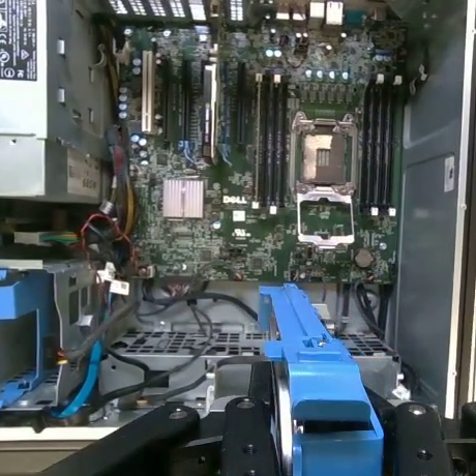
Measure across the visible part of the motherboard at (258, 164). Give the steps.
Actual span ≈ 29.3 cm
Edges: (255, 279), (262, 20)
Apparent span = √((262 - 255)² + (279 - 20)²) = 259 px
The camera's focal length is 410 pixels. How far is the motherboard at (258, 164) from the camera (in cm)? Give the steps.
Distance = focal length × actual span / apparent span = 410 × 29.3 / 259 = 46.4 cm
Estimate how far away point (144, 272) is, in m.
0.467
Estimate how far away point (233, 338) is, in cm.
46.1
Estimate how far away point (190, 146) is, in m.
0.461
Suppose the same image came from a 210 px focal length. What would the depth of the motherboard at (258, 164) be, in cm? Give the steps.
Distance = focal length × actual span / apparent span = 210 × 29.3 / 259 = 23.8 cm
